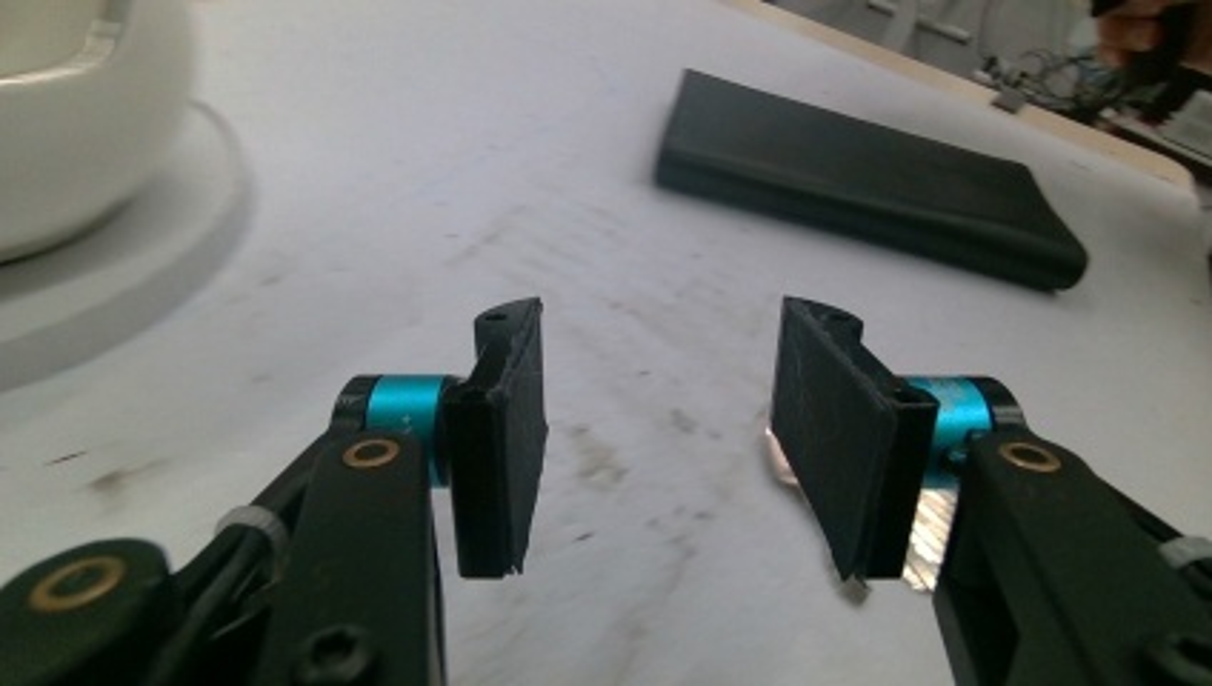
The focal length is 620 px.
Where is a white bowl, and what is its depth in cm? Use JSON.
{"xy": [95, 52], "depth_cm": 13.9}
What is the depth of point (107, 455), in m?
0.149
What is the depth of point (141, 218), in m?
0.189
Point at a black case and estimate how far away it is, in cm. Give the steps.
Location: (764, 152)
Opposite edges: (669, 126), (1072, 236)
Span in the image = sqrt((1072 - 669)^2 + (236 - 126)^2) = 418 px
Actual span: about 18.4 cm
Distance = focal length * actual span / span in the image = 620 * 18.4 / 418 = 27.3 cm
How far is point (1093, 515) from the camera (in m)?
0.061
